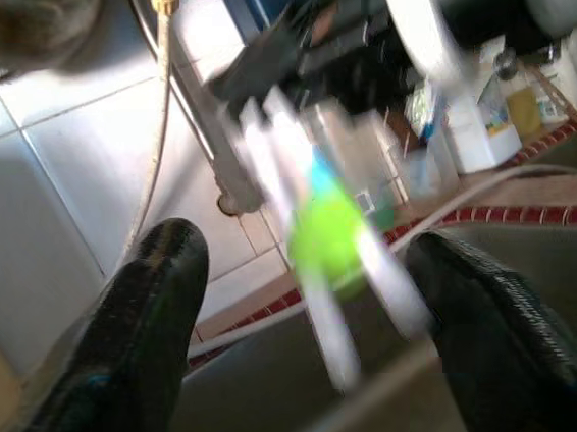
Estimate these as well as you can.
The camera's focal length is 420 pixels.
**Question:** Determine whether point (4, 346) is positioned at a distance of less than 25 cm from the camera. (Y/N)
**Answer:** N.

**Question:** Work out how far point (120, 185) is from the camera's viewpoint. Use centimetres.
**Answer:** 45.7 cm.

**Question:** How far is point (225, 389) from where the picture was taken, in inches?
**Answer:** 15.6 in.

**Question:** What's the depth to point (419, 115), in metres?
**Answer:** 0.513 m.

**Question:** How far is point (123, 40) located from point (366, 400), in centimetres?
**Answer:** 48.3 cm.

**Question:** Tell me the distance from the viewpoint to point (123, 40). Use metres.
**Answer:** 0.462 m.

